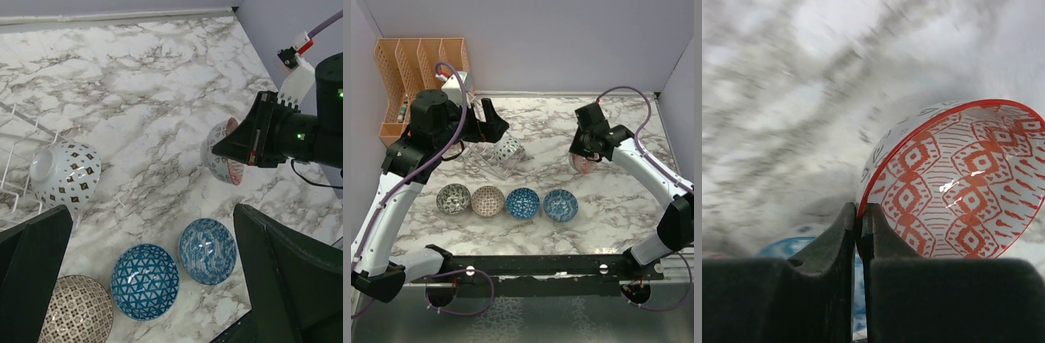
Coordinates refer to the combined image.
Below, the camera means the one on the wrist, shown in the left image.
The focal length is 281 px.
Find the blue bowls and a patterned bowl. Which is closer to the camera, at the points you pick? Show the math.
Blue bowls: pixel (145, 281), depth ≈ 42.8 cm
Patterned bowl: pixel (66, 175), depth ≈ 37.4 cm
Compare the depths: 37.4 < 42.8
Closer: patterned bowl
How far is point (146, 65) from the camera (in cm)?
65.8
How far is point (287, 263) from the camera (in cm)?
8.1
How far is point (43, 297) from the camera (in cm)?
11.8
